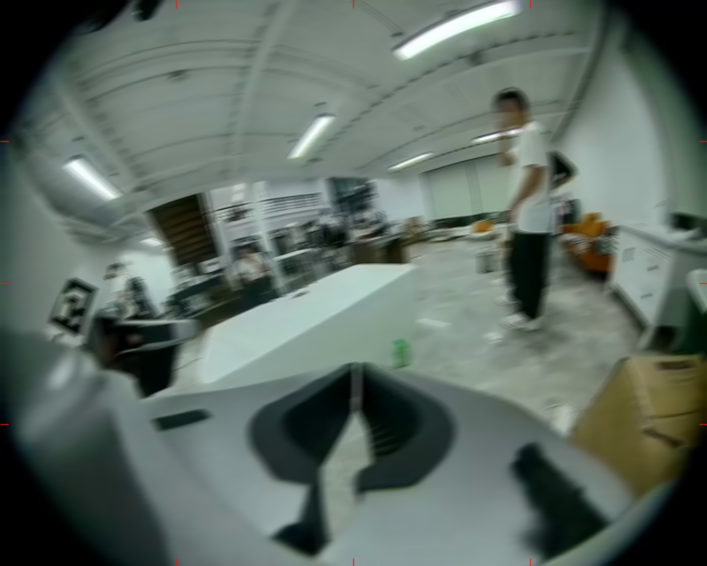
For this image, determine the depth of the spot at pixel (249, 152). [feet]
7.6 ft
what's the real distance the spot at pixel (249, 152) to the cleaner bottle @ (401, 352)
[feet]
12.8 ft
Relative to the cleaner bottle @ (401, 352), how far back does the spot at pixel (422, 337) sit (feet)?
0.9 ft
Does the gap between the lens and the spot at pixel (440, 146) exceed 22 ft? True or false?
False
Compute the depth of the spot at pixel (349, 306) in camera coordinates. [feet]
2.8 ft
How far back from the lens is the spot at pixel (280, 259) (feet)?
11.5 ft
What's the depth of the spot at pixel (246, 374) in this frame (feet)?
1.8 ft
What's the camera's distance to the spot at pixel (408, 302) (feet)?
4.1 ft
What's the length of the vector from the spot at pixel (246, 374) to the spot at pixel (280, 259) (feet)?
11.0 ft
